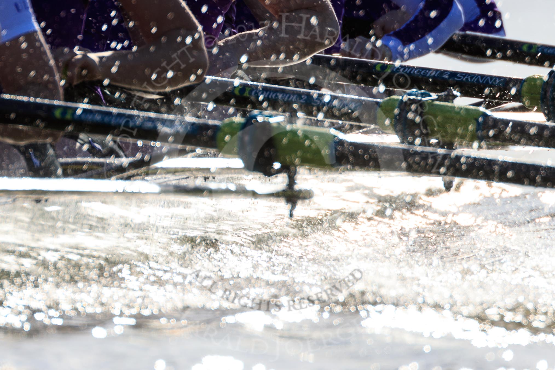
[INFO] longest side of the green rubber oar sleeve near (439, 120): 0.24 m
